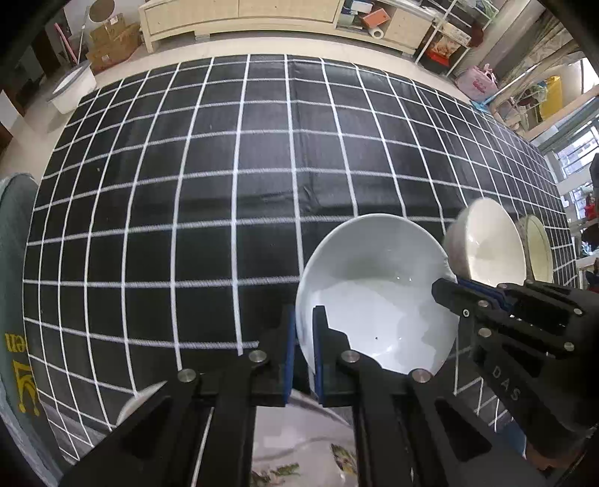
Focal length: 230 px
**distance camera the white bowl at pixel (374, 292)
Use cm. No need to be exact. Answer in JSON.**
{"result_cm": 17}

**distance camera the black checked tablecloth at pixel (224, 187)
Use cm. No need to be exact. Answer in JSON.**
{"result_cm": 19}

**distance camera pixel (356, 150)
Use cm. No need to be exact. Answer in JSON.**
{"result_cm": 22}

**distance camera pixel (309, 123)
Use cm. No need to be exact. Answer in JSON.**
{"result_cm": 22}

